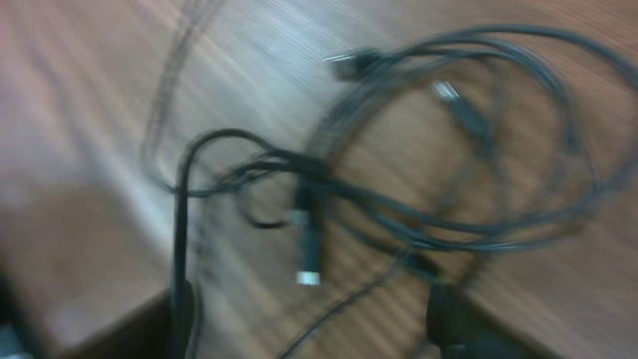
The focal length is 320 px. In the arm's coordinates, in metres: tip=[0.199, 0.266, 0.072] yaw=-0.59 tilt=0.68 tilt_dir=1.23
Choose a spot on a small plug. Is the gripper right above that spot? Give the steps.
Small plug: at (353, 64)
Spot straight below the gripper: (345, 278)
Offset right in the picture ≈ 0.007 m
Offset up in the picture ≈ 0.128 m
Picture right, in the arm's axes = (cos(yaw), sin(yaw)) = (cos(-0.59), sin(-0.59)) = (0.831, -0.556)
Picture up, in the arm's axes = (-sin(yaw), cos(yaw)) = (0.556, 0.831)
Move = offset right * picture right + offset up * picture up = 0.007 * (0.831, -0.556) + 0.128 * (0.556, 0.831) = (0.077, 0.102) m
Goal = tip + move = (0.199, 0.266) + (0.077, 0.102) = (0.276, 0.368) m
Length of the move = sqrt(0.077^2 + 0.102^2) = 0.128 m
Lined up (within 0.02 m)? 0.128 >= 0.02, so no
